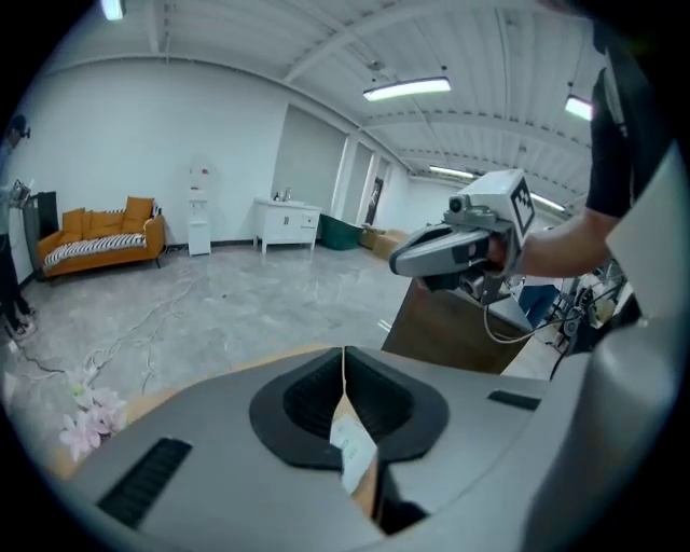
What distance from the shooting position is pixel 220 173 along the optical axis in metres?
1.81

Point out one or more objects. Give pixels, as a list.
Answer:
- pack (353, 447)

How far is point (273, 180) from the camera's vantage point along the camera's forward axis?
8.078ft

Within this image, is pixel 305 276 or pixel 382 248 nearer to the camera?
pixel 305 276

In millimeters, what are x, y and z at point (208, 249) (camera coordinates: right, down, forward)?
(-1870, -264, 1893)

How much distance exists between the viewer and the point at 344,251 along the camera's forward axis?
11.067 ft

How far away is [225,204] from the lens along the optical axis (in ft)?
6.76

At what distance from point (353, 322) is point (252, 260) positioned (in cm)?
159.8

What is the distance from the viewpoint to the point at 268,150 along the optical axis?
2.14 metres

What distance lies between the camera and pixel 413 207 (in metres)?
4.98

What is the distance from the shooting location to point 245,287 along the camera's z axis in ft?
4.91

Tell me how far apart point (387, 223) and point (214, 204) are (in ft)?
15.46

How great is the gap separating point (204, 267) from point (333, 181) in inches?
118.04

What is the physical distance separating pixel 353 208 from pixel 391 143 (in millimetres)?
2048

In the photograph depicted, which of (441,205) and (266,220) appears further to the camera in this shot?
(441,205)

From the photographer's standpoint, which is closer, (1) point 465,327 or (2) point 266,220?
(1) point 465,327

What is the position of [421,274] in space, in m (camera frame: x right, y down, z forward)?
(0.075, 0.006, 0.146)

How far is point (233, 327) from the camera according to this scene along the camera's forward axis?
1.03 metres
